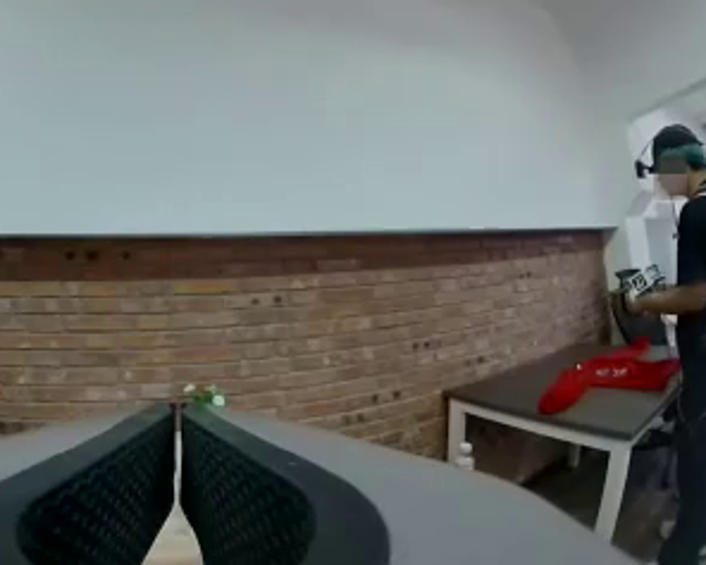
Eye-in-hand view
Hey, which is nearer the camera, the surface at 132,420 or the surface at 282,318? Reply in plain English. The surface at 132,420 is closest.
What is the distance between the camera and the surface at 399,368? Reply in plain English. About 159 centimeters from the camera.
How far from the camera would you say the surface at 10,51 is? Reply in plain English. Roughly 66 centimeters.
For the log: distance between the surface at 399,368 and the surface at 301,222? Reply in plain English. Roughly 75 centimeters in a straight line.
Work out which of the surface at 67,84 and the surface at 385,177 is closer to the camera. Reply in plain English. Pretty sure it's the surface at 67,84.
What depth does the camera see the surface at 301,222 at? Reply in plain English. Close to 122 centimeters.
Taking depth into account, what's the distance between the surface at 132,420 and the surface at 67,84? Reply in plain English. 125 centimeters
